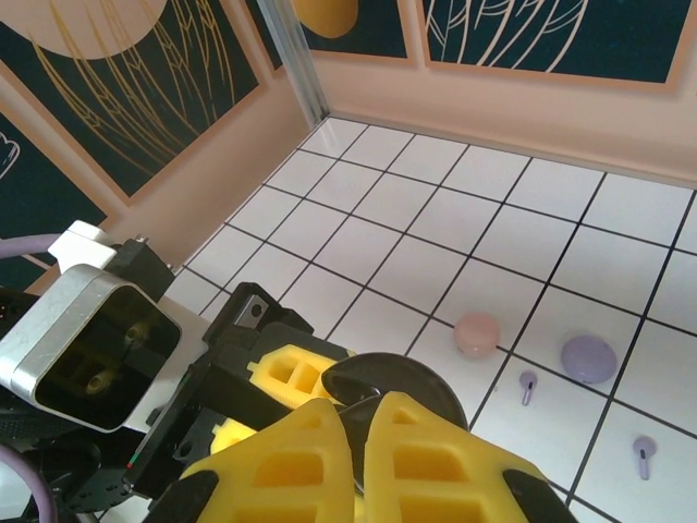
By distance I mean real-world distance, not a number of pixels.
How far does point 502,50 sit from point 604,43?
0.12 metres

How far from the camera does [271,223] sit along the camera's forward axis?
70.3cm

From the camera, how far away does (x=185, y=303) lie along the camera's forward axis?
64.9cm

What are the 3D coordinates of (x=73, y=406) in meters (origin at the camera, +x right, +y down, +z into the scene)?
(-0.084, 0.043, 0.131)

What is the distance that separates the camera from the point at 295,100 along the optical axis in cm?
85.8

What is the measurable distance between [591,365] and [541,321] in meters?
0.07

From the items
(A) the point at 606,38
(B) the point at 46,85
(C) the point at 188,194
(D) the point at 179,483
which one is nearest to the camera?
(D) the point at 179,483

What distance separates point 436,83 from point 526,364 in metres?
0.46

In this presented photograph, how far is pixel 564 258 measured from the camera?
0.51 meters

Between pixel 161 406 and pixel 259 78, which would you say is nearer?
pixel 161 406

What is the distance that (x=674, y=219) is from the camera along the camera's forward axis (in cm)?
50.3

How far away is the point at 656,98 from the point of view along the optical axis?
1.643 ft

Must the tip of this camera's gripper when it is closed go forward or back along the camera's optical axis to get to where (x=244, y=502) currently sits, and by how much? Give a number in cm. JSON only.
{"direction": "back", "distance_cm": 3.6}

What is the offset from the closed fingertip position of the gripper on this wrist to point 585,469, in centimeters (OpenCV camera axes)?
(21.1, 14.8, 28.9)

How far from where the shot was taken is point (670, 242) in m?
0.49

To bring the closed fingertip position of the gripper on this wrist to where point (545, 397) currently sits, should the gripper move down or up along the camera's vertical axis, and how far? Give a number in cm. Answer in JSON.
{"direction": "down", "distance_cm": 9.7}

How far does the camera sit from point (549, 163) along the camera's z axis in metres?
0.61

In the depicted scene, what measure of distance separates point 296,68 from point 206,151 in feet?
0.79

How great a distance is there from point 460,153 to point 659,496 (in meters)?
0.50

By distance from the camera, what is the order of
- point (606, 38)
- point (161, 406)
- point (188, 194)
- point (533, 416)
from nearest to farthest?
point (161, 406)
point (533, 416)
point (606, 38)
point (188, 194)

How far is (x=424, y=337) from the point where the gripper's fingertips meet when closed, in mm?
424

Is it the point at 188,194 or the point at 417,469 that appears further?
the point at 188,194

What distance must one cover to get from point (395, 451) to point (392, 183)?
63.3 centimetres

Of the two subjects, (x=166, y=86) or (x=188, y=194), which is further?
(x=188, y=194)

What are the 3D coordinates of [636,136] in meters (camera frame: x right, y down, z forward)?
(0.371, -0.166, 0.547)

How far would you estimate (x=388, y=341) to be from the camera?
1.692 feet

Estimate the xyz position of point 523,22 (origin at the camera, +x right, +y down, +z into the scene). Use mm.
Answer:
(217, -302, 528)
